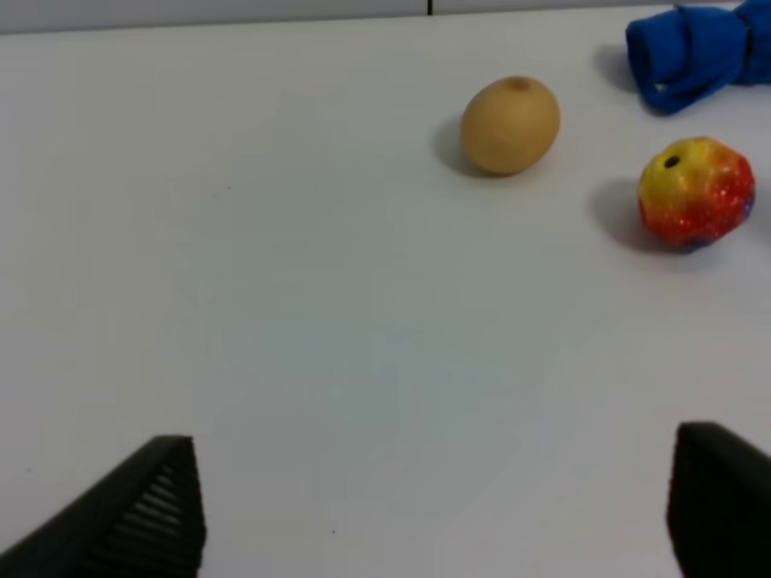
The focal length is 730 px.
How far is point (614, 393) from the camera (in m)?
0.42
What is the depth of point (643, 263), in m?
0.48
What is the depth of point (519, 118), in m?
0.49
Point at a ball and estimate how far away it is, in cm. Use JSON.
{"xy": [698, 194], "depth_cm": 43.7}
